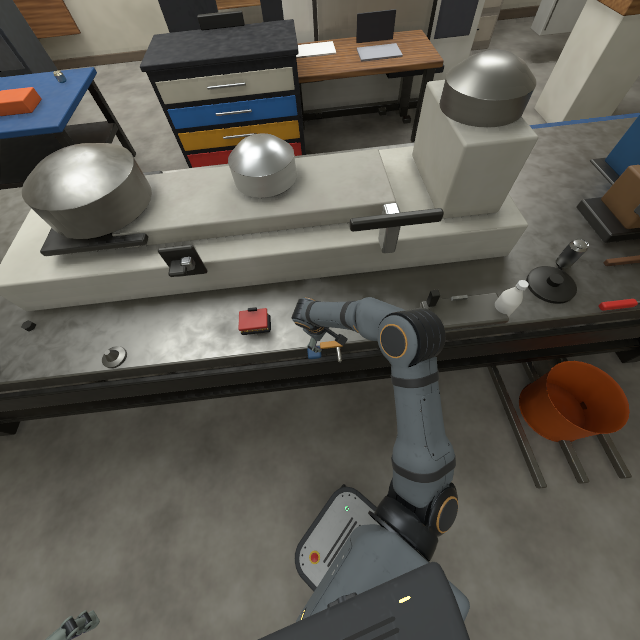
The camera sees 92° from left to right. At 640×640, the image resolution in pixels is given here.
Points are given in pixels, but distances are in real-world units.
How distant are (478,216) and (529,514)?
1.50 metres

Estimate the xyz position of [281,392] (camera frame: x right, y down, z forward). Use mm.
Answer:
(-245, 461, 1971)

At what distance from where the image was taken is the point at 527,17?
4747 millimetres

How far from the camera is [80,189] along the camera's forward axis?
3.467ft

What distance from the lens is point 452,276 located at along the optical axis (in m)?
1.31

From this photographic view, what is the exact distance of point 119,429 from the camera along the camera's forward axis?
1.91m

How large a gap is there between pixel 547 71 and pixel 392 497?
5471mm

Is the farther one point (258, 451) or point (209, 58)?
point (209, 58)

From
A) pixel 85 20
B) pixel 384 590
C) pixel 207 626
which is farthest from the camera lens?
pixel 85 20

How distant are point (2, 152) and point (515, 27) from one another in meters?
6.71

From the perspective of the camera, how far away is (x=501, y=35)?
14.674ft

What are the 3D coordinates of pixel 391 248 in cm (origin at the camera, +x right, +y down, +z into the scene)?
(24.9, -24.9, 108.0)

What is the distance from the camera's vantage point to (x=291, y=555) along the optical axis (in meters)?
1.54

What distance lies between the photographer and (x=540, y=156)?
1.68m

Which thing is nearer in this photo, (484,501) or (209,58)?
(484,501)

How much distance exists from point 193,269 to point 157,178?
1.930 feet

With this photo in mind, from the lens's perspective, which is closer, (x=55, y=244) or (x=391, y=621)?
(x=391, y=621)

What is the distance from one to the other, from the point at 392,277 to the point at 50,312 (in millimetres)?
1475

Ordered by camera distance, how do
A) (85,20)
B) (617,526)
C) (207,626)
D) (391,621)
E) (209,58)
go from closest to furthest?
1. (391,621)
2. (207,626)
3. (617,526)
4. (209,58)
5. (85,20)

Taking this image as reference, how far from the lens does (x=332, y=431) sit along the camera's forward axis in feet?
6.01

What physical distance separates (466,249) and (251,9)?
538.4cm

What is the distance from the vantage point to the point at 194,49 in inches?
92.03

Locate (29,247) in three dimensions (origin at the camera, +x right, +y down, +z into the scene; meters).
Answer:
(-1.202, -0.300, 1.284)
